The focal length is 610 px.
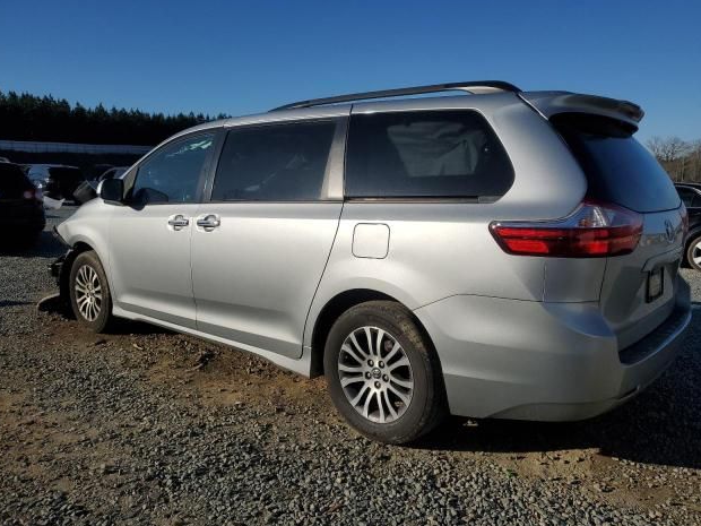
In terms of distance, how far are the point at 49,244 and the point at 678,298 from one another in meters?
11.7

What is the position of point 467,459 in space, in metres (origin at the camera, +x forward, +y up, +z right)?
(3.18, -1.03, 0.61)

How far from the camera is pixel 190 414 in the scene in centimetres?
372

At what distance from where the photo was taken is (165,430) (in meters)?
3.47

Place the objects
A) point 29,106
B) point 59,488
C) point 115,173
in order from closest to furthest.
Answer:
point 59,488 → point 115,173 → point 29,106

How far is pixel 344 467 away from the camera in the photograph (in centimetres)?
308

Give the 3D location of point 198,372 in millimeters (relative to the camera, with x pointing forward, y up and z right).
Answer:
(4516, -813, -1128)

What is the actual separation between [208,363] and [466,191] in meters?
2.64

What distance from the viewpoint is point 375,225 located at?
3.22 meters

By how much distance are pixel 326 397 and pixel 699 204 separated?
29.2 feet

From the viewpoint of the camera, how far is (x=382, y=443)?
3323 millimetres

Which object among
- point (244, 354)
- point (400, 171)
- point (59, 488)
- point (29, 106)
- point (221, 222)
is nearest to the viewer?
point (59, 488)

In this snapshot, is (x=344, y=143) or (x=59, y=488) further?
(x=344, y=143)

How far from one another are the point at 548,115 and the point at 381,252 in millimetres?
1069

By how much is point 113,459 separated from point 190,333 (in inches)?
55.2

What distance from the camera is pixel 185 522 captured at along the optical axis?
8.45ft

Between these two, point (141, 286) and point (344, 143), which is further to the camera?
point (141, 286)

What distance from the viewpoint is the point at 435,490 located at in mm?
2867

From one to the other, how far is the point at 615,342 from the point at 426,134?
142cm

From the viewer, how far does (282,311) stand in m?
3.68

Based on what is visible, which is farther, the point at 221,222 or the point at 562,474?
the point at 221,222

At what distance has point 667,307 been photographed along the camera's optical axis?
3471 millimetres

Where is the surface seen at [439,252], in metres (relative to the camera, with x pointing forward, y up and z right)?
(2.96, 0.05, 0.43)
